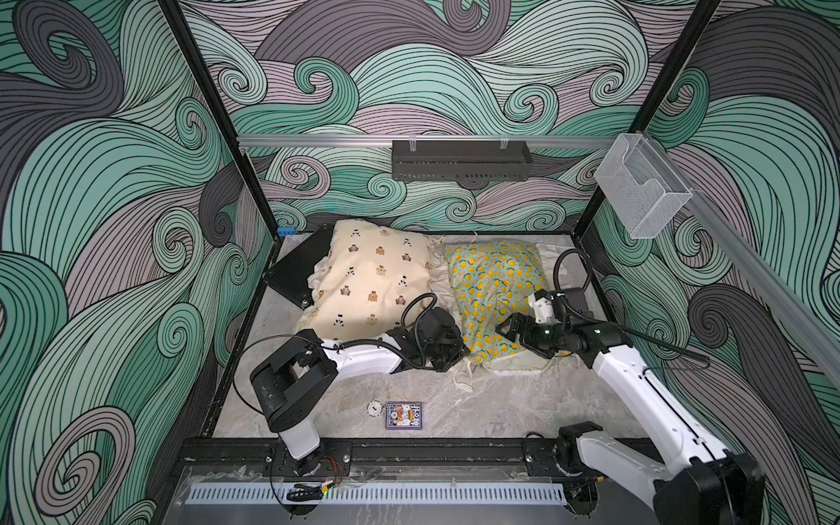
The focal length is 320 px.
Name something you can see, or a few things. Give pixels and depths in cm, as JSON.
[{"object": "white slotted cable duct", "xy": [542, 493], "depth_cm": 70.8}, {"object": "playing card box", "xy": [398, 415], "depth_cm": 79.9}, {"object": "small round white token", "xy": [374, 408], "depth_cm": 82.5}, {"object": "black base rail", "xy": [337, 451], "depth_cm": 75.7}]
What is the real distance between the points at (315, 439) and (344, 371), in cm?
23.8
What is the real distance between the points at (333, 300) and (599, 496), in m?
0.779
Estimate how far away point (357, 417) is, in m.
0.815
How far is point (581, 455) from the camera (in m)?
0.625
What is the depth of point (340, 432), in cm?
79.3
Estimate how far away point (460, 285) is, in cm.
99.0
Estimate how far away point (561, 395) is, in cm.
85.0
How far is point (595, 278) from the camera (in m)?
1.163
